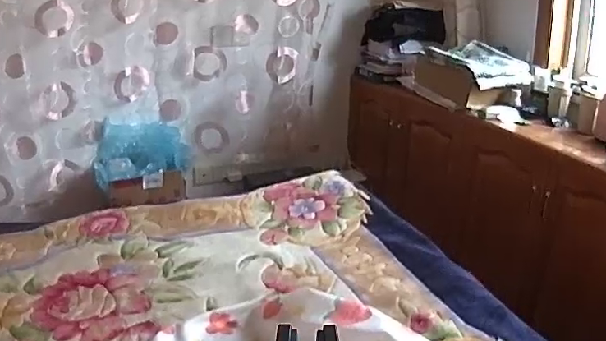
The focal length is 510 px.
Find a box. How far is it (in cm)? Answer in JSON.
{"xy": [159, 187], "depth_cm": 180.8}
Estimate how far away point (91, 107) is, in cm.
183.5
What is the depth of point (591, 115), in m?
1.507
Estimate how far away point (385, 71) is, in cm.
214.7
